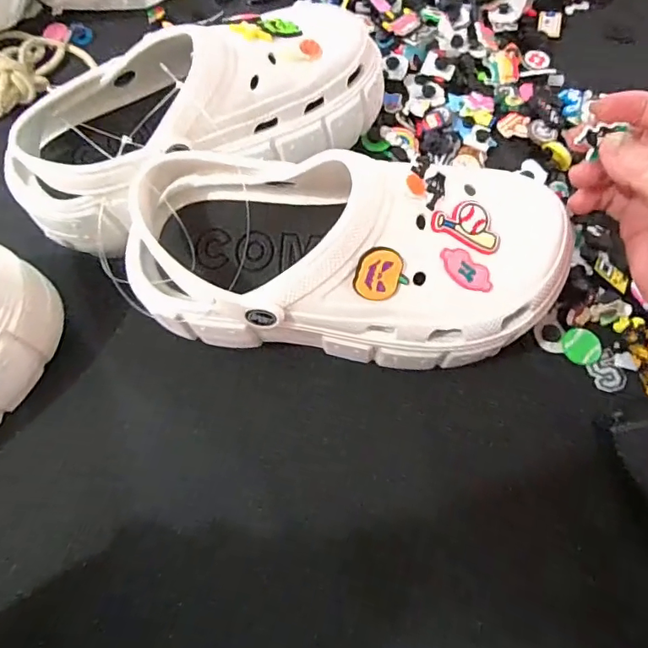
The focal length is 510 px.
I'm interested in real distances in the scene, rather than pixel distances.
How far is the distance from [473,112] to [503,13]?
0.412 ft

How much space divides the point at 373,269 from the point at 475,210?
0.06 metres

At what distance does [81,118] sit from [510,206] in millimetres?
278

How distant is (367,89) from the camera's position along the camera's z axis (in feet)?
1.10

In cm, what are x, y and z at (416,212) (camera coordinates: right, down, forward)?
(4.6, -5.6, 24.1)

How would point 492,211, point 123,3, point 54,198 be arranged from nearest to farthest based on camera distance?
point 492,211 < point 54,198 < point 123,3

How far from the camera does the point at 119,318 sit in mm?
345

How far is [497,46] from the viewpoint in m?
0.41

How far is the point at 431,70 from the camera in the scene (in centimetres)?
39.7

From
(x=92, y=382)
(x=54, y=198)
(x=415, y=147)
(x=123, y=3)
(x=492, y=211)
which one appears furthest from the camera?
(x=123, y=3)

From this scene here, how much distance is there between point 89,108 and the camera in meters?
0.32

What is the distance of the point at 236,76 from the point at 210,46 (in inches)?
0.85

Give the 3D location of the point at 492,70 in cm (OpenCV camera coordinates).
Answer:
(14.4, -21.8, 40.1)

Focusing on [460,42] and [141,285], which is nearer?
[141,285]

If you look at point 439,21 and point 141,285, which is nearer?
point 141,285

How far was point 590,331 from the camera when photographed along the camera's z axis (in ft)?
1.06

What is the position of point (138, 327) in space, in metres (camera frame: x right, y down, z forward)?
(-0.120, -0.001, 0.340)

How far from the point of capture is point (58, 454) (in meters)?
0.32

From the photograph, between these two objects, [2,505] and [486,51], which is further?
[486,51]

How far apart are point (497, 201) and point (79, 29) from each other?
0.40 metres

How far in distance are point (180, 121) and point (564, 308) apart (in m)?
0.27

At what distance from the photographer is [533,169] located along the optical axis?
0.36 metres

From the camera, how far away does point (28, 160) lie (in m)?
0.29
